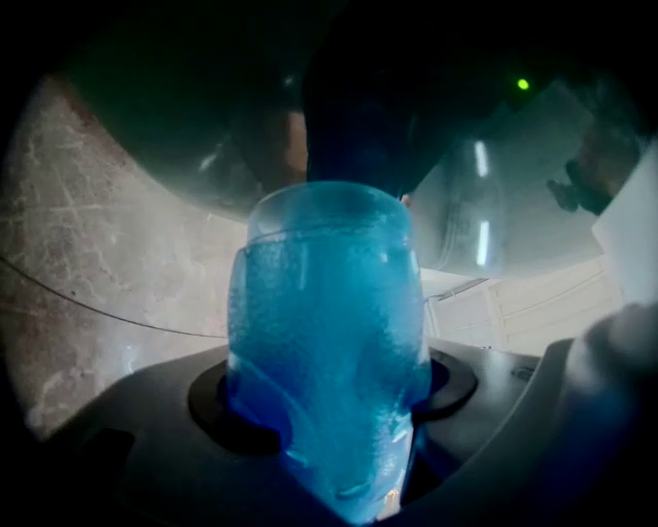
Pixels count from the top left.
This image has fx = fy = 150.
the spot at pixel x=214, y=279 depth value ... 8.6in.
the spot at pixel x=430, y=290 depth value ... 81.7in.
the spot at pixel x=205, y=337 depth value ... 7.2in.
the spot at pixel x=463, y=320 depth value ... 87.4in.
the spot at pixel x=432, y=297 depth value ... 101.6in.
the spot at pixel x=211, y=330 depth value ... 7.9in.
